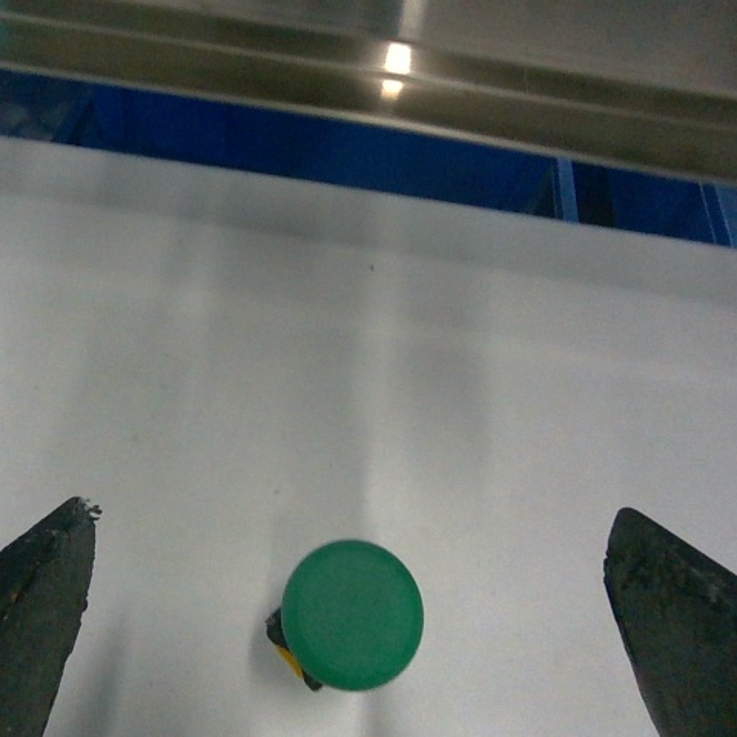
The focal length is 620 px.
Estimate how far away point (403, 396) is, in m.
0.270
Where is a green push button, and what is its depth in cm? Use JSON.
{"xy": [352, 613], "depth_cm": 15.9}
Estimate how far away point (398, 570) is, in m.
0.164
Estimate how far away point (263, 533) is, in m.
0.241
